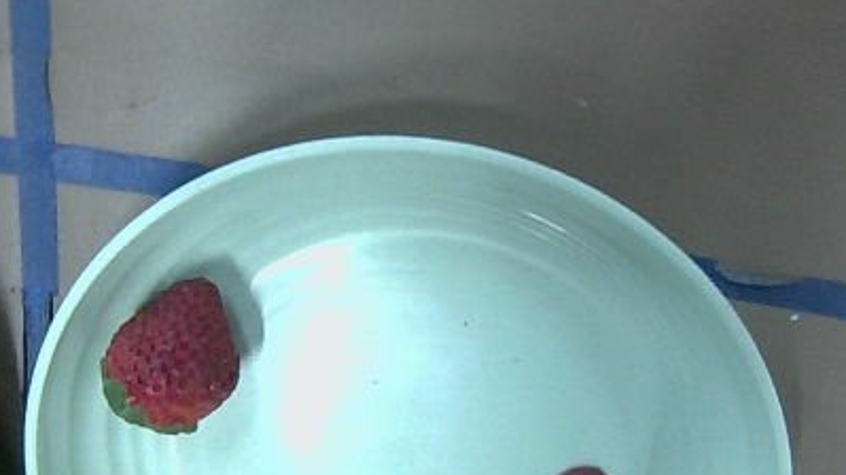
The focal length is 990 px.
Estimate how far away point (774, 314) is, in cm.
25.4
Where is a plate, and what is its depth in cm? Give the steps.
Position in the image: (420, 331)
Endpoints: (26, 457), (748, 339)
Size in pixels = √((748 − 26)² + (457 − 339)²) = 732 px
True size ≈ 18.0 cm
Depth = focal length × true size ÷ size in pixels = 990 × 18.0 ÷ 732 = 24.3 cm
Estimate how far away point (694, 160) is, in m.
0.239
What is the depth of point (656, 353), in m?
0.249
